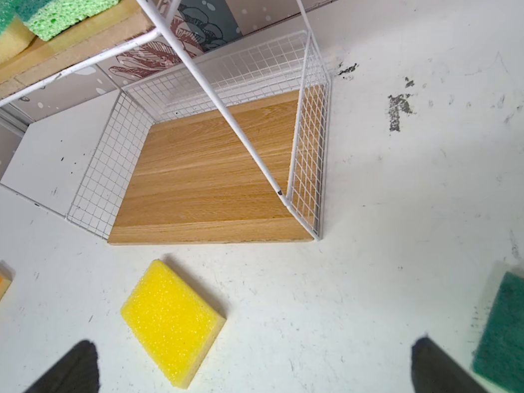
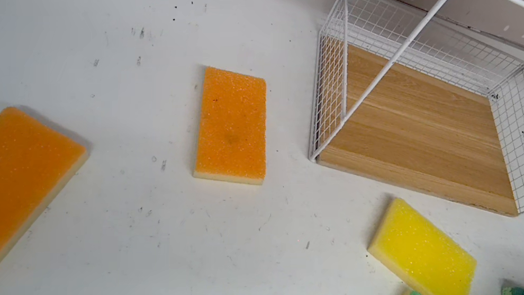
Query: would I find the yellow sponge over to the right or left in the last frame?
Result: right
